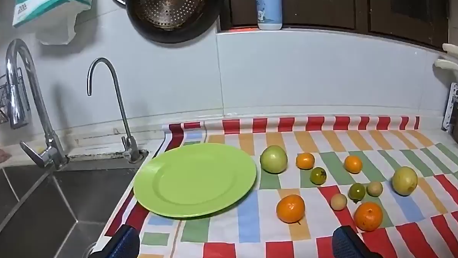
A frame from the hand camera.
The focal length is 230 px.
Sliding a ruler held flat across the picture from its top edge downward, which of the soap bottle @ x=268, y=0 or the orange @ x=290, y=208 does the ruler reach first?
The soap bottle.
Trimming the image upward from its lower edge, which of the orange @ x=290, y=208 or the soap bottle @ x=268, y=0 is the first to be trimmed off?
The orange.
